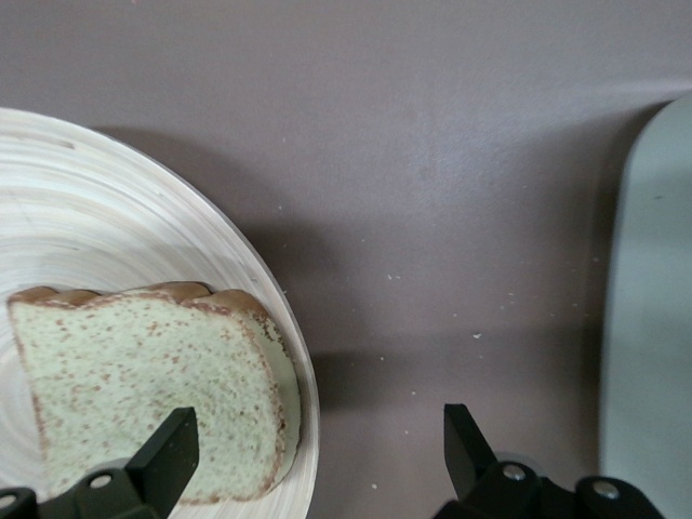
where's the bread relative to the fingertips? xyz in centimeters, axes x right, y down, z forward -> -10.3, -1.1, 3.6
